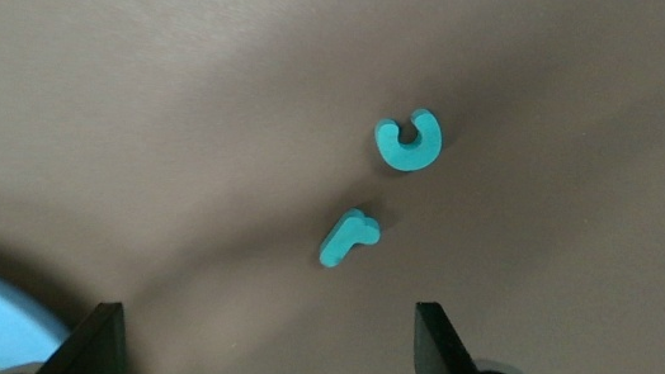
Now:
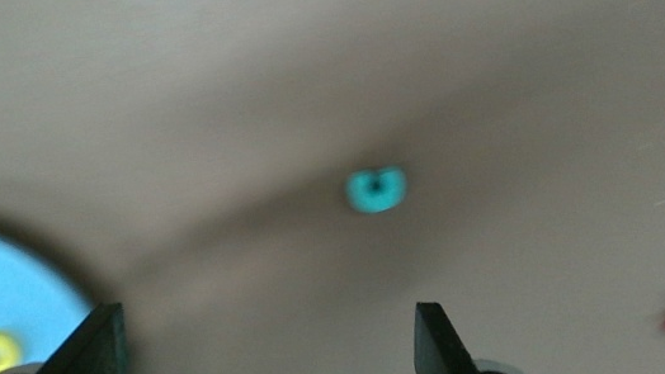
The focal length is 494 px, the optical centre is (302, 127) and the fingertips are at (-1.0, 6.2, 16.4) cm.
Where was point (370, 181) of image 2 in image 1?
[401, 130]
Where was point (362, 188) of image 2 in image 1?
[393, 138]
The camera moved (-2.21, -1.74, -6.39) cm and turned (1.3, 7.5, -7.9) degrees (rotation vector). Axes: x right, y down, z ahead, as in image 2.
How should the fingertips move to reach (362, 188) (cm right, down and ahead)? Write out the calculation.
Match in image 1: (393, 138)
Lens distortion: small
Corrected for the turn = (393, 138) rotated by (-1.3, -7.5, 7.9) degrees = (325, 157)
Parallax in x = 325 - 362 = -37 px
Pixels from centre = 325 - 302 = 23 px
Depth = (focal length * move right - pixels from centre * move ahead) / parallax = (494 * (-2.21) - 23 * (-6.39)) / (-37) = (-1091.74 - (-146.97)) / (-37) = -944.77 / (-37) = 25.5 cm
Right of the camera = (x - centre x) * depth / focal length = (362 - 302) * 25.5 / 494 = 3.1 cm
Down from the camera = (y - centre y) * depth / focal length = (188 - 127) * 25.5 / 494 = 3.1 cm
From the fingertips = (right, down, depth) - fingertips = (3.1, 3.1, 25.5) - (-1.0, 6.2, 16.4) = (4.1, -3.1, 9.1) cm
Between the fingers? no
